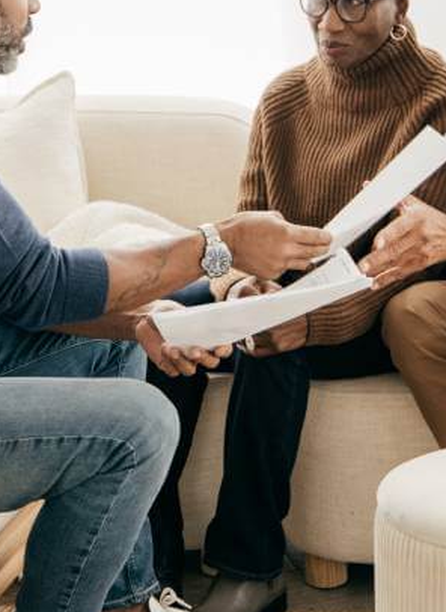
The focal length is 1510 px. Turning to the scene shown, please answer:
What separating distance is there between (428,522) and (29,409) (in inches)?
19.7

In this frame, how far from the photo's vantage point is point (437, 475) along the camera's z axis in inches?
78.2

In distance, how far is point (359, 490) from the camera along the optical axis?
2.56 m

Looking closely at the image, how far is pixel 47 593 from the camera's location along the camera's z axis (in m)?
1.88

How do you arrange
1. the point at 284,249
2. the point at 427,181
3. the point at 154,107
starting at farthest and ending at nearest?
the point at 154,107, the point at 427,181, the point at 284,249

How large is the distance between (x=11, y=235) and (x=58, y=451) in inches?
10.5

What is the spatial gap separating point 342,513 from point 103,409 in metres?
0.84

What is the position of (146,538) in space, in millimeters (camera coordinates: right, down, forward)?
(-114, 344, 2296)

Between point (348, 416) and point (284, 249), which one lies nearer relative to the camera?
point (284, 249)

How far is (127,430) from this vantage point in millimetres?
1850

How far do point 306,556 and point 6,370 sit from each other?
0.74 metres

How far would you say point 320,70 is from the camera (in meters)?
2.67

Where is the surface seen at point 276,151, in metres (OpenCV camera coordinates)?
(0.10, -0.27, 2.68)

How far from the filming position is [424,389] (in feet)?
8.02

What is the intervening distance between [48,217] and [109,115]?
32cm

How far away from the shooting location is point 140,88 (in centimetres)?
378

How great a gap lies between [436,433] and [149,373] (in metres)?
0.48

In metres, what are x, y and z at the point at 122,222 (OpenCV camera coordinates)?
(-0.19, -0.15, 2.79)

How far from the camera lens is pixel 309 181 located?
2613mm

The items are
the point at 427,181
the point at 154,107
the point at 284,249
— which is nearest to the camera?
the point at 284,249

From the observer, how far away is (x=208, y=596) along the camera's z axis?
8.26ft
